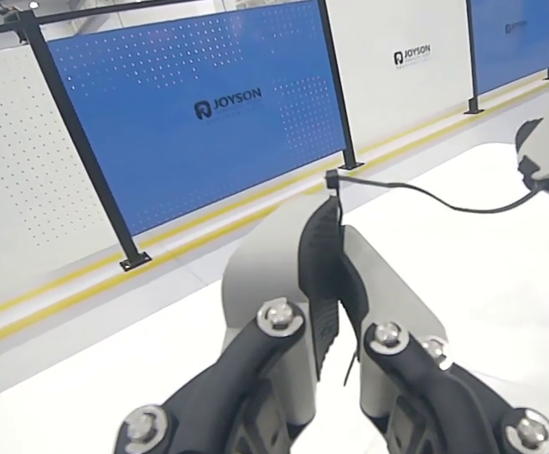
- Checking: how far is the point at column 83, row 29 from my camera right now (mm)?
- Depth: 1955 millimeters.
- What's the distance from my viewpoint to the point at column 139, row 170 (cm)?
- It's roughly 210.7 centimeters from the lens.
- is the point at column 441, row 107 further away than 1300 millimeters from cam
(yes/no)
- Yes
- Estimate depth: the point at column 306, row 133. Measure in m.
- Close to 2.527 meters.
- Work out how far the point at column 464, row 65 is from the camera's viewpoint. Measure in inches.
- 119.5 inches.
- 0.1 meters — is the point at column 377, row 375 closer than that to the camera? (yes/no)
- Yes
